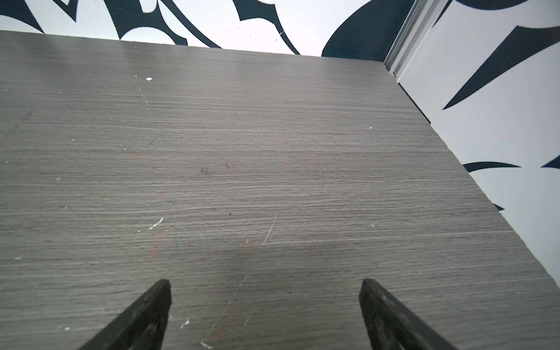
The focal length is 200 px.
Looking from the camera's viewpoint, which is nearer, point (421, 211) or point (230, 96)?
point (421, 211)

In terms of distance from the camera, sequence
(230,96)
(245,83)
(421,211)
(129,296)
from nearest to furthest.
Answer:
1. (129,296)
2. (421,211)
3. (230,96)
4. (245,83)

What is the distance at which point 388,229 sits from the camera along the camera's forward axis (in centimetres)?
17.8

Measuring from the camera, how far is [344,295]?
0.143 m

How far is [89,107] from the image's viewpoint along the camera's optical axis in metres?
0.232

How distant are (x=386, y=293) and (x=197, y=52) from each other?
1.292ft

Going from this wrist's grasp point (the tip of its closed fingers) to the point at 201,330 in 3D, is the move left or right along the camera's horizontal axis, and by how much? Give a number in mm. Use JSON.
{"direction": "left", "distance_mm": 40}

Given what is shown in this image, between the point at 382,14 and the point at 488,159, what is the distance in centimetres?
28.9

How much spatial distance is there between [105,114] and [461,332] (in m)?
0.377

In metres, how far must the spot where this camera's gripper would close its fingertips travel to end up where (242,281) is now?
0.054

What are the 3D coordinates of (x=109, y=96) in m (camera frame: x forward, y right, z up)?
(0.247, -0.199, 0.095)

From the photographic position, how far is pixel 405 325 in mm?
65

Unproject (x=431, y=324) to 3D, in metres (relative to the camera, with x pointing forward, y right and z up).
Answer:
(0.137, 0.116, -0.097)

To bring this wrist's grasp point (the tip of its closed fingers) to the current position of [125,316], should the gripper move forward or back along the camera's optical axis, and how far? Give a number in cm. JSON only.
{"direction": "back", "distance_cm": 2.5}

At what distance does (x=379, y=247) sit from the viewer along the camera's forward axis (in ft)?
0.548

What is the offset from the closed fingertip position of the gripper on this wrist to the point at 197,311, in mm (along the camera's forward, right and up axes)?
(35, -45, -32)

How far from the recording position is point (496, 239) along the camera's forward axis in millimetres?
184

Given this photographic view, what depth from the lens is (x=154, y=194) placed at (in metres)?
0.175

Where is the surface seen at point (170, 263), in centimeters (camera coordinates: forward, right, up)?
(14.4, -7.1, -5.9)

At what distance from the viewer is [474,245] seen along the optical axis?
0.585 feet

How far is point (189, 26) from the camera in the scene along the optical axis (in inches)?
14.02

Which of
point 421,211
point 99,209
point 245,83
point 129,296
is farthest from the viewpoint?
point 245,83

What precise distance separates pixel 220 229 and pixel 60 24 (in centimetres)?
46.9

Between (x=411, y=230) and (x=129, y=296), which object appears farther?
(x=411, y=230)

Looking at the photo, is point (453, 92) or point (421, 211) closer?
point (421, 211)

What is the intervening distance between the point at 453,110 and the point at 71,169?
506mm

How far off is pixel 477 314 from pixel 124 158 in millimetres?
322
